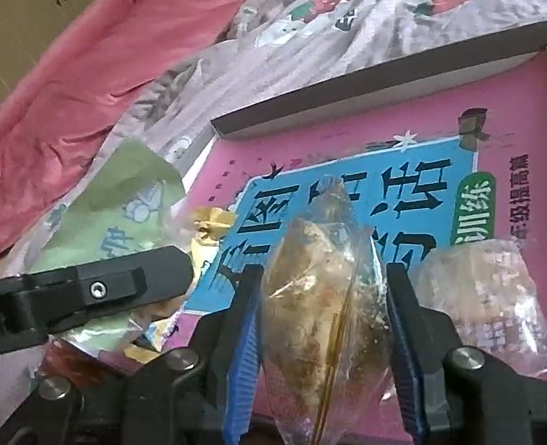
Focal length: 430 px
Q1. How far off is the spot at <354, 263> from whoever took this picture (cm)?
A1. It's about 11.4 cm away.

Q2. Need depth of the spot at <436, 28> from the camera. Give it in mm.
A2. Roughly 343 mm.

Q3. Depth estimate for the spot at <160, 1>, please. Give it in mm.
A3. Its depth is about 848 mm.

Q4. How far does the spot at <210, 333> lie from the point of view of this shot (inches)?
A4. Roughly 3.8 in.

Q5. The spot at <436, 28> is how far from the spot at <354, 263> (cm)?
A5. Just about 32.0 cm.

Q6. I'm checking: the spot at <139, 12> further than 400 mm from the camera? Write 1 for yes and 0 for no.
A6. 1

